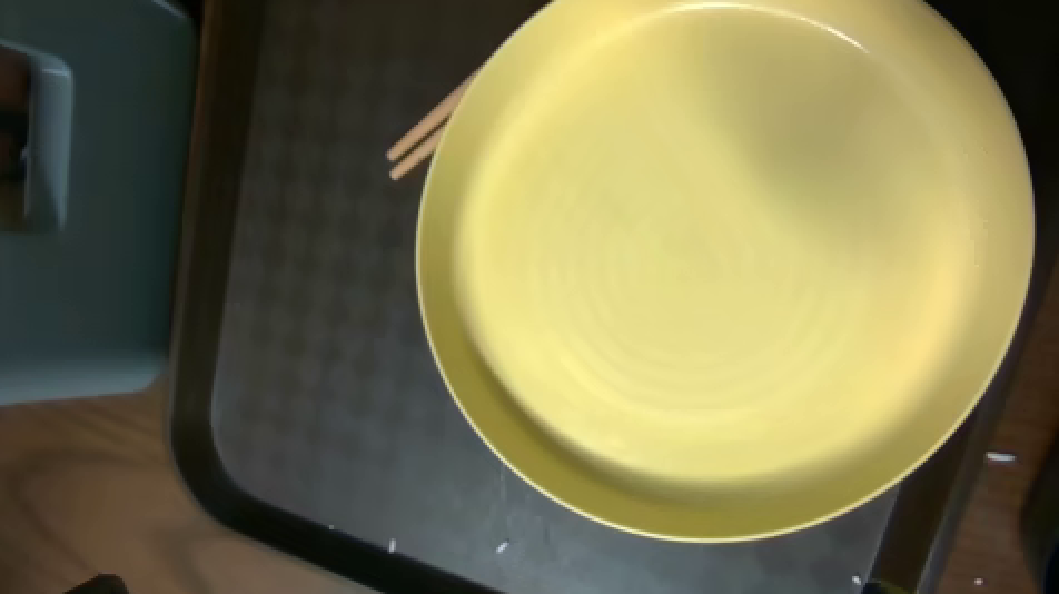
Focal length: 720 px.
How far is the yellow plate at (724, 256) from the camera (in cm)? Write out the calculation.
Physical span: about 18.5 cm
Edge pixels: (419, 261), (1031, 261)
Apparent span = 1031 - 419 = 612 px
Depth = focal length * physical span / apparent span = 720 * 18.5 / 612 = 21.8 cm
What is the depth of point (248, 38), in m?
0.29
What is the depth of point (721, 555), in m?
0.26
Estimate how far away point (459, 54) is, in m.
0.27
